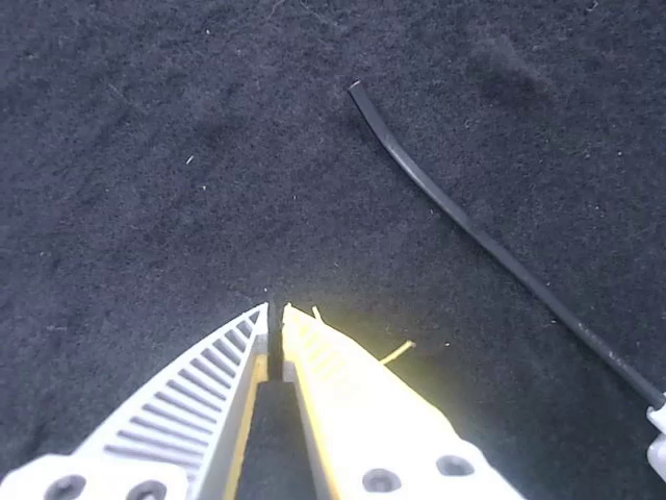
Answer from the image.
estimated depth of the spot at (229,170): 14.3cm
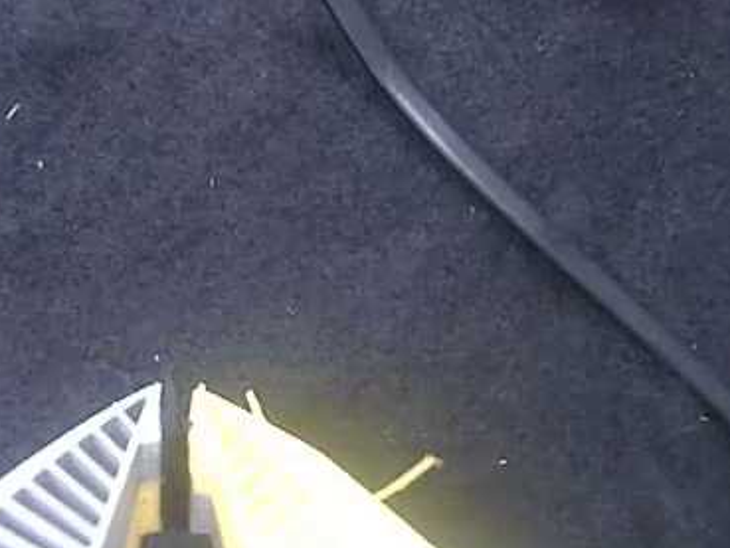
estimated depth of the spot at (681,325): 14.4cm
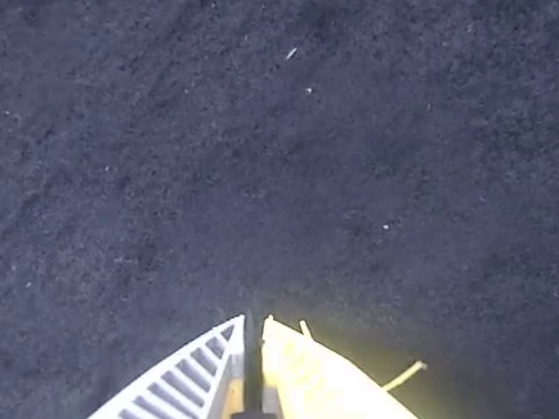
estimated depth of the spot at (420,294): 12.5cm
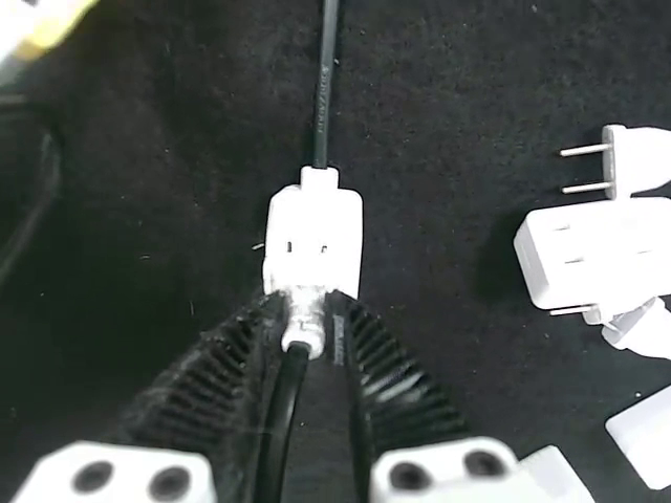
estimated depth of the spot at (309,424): 20.7cm
